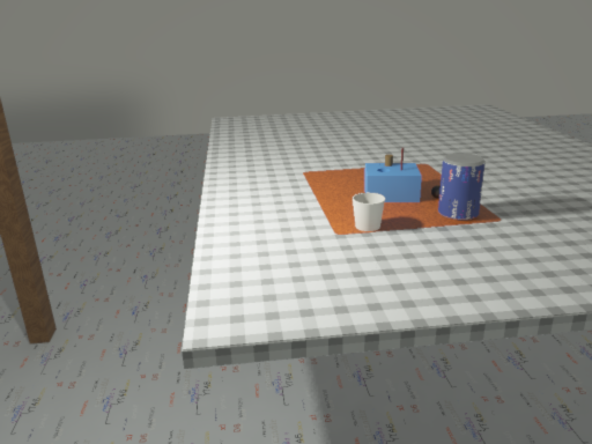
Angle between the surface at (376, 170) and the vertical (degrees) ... 87
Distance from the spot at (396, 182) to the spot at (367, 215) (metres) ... 0.162
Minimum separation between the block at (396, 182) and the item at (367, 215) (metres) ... 0.095
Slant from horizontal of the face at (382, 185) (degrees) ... 90
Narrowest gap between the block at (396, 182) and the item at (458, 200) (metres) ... 0.051
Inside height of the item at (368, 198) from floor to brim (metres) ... 0.046
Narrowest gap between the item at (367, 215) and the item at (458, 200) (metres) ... 0.119
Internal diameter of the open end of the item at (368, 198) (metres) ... 0.054
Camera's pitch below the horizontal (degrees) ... 23
